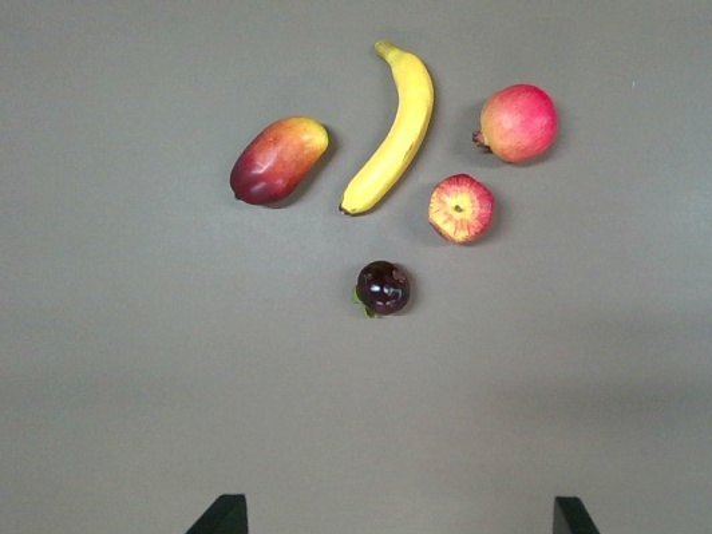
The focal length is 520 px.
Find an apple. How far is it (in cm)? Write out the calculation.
Location: (462, 201)
Opposite edges: (437, 231), (484, 185)
Size in pixels = √((484 − 437)² + (231 − 185)²) = 66 px
True size ≈ 6.7 cm
Depth = focal length × true size / size in pixels = 520 × 6.7 / 66 = 52.8 cm
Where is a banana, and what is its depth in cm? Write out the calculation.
Location: (391, 159)
Opposite edges: (376, 203), (409, 52)
Size in pixels = √((409 − 376)² + (203 − 52)²) = 155 px
True size ≈ 16.3 cm
Depth = focal length × true size / size in pixels = 520 × 16.3 / 155 = 54.7 cm
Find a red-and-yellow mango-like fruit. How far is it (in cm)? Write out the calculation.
Location: (289, 146)
Opposite edges: (243, 200), (311, 119)
Size in pixels = √((311 − 243)² + (200 − 119)²) = 106 px
True size ≈ 11.6 cm
Depth = focal length × true size / size in pixels = 520 × 11.6 / 106 = 56.9 cm
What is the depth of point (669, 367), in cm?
59.6
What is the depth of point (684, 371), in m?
0.595
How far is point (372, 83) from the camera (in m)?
0.584
